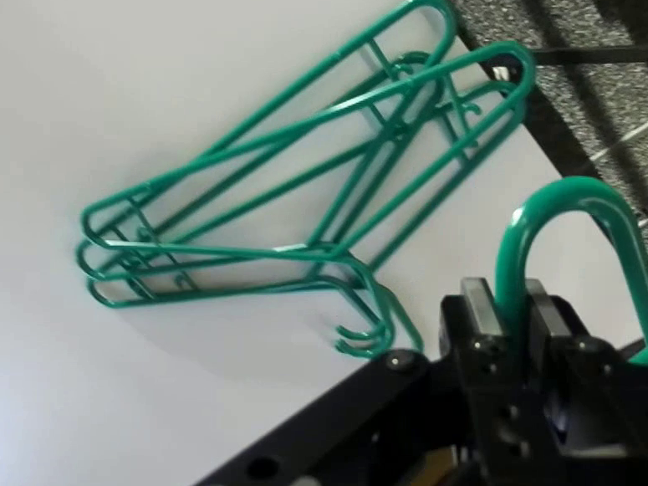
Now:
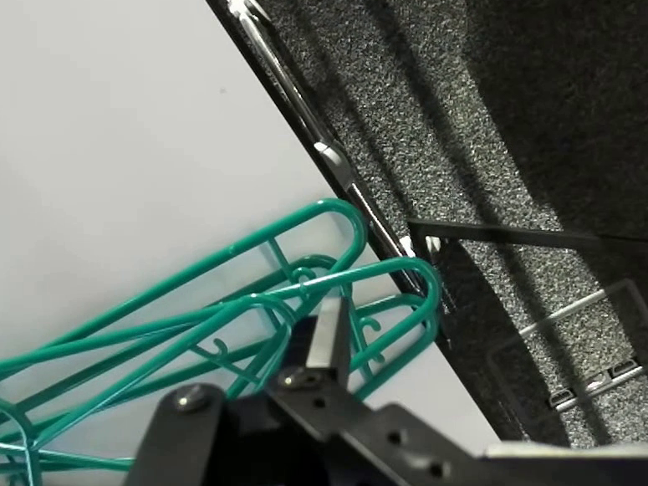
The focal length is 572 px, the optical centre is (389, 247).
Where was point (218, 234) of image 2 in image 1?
[323, 43]
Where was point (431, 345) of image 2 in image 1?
[519, 128]
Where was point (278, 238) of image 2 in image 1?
[376, 39]
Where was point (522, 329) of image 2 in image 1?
[593, 155]
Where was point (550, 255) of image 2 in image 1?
[621, 76]
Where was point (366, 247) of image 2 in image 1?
[456, 40]
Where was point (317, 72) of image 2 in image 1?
out of view
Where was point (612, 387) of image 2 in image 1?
out of view
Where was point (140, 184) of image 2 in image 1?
[250, 3]
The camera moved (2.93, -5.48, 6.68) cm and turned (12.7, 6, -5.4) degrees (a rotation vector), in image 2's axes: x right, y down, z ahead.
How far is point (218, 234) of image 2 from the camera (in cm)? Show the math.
In image 1: (323, 43)
Lens distortion: small
Corrected for the turn = (323, 43) rotated by (-12.7, -6, 5.4) degrees = (279, 168)
Disparity in y = 168 - 234 = -66 px
Pixels from centre = 168 - 247 = -79 px
Depth = (focal length * move down - pixels from centre * move ahead) / disparity = (572 * (-5.48) - (-79) * 6.68) / (-66) = (-3134.56 - (-527.72)) / (-66) = -2606.84 / (-66) = 39.5 cm
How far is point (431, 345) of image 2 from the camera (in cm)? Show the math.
In image 1: (519, 128)
Lens distortion: small
Corrected for the turn = (519, 128) rotated by (-12.7, -6, 5.4) degrees = (460, 267)
Disparity in y = 267 - 345 = -78 px
Pixels from centre = 267 - 247 = 20 px
Depth = (focal length * move down - pixels from centre * move ahead) / disparity = (572 * (-5.48) - 20 * 6.68) / (-78) = (-3134.56 - 133.6) / (-78) = -3268.16 / (-78) = 41.9 cm
